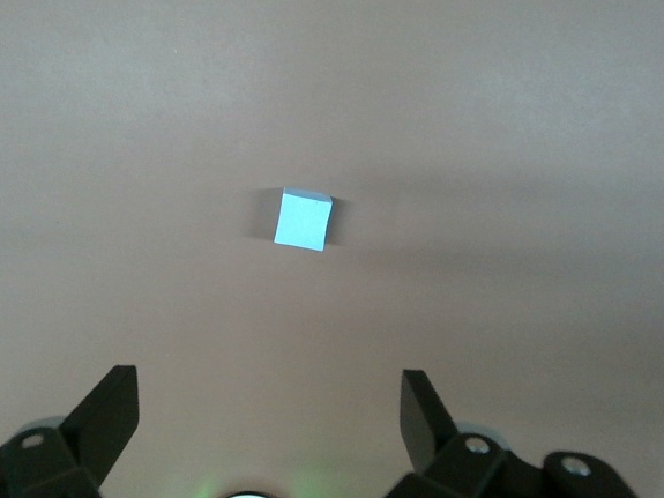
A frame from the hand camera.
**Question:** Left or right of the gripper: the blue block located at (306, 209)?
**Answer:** Should be right.

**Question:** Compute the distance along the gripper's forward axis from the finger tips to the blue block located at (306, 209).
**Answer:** I'd say 0.366 meters.

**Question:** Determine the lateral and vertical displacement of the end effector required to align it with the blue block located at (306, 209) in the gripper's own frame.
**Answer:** Shift 0.020 meters to the right and 0.049 meters up.

